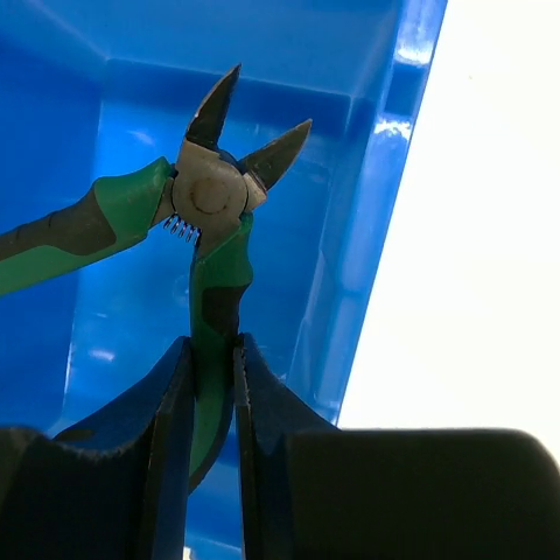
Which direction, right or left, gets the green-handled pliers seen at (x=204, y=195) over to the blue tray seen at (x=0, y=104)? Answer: Left
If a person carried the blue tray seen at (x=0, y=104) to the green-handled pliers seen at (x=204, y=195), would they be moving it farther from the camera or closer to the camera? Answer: Closer
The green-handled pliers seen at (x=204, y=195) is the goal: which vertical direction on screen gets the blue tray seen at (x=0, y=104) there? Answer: Down
